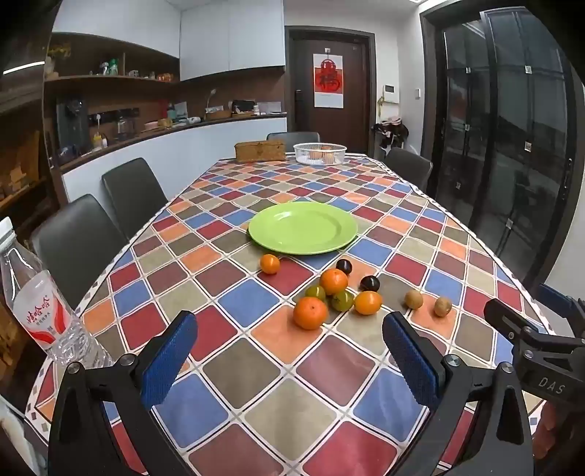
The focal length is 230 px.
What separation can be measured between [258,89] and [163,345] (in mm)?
2463

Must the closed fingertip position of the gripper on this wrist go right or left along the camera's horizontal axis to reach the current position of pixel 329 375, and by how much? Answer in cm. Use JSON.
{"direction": "right", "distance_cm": 4.2}

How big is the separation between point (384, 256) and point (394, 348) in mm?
320

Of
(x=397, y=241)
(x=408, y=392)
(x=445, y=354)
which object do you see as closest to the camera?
(x=408, y=392)

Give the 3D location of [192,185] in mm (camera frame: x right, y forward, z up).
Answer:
(-389, 808, 252)

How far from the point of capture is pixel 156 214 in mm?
585

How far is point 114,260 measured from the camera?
39.3 cm

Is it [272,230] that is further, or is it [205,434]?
[272,230]

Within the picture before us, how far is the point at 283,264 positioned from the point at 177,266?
0.20m

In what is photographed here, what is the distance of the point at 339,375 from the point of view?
211mm

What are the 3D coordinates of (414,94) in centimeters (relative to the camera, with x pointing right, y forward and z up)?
(121.4, 156.9, 151.7)

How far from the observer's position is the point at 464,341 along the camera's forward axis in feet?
0.72

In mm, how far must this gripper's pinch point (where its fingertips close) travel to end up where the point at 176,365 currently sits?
73

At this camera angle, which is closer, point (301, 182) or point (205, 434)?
point (205, 434)

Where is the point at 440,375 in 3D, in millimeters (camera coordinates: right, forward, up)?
(51, 55, -43)

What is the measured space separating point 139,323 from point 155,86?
2242mm

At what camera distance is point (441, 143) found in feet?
5.04

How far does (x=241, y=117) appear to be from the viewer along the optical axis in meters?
1.82

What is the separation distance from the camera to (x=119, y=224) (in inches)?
33.41

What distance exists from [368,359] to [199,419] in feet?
0.64

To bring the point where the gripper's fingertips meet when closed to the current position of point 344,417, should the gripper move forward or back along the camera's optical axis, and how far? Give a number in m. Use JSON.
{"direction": "forward", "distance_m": 0.040}

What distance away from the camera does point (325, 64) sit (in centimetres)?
185.3

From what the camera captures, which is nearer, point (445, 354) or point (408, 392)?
point (408, 392)

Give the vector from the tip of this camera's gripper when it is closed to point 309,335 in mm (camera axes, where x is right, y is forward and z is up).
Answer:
(23, 128, -70)

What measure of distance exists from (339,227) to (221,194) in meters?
0.42

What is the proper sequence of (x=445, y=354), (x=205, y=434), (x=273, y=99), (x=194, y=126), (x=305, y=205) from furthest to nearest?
(x=273, y=99) → (x=194, y=126) → (x=305, y=205) → (x=445, y=354) → (x=205, y=434)

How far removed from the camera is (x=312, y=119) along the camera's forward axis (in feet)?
7.31
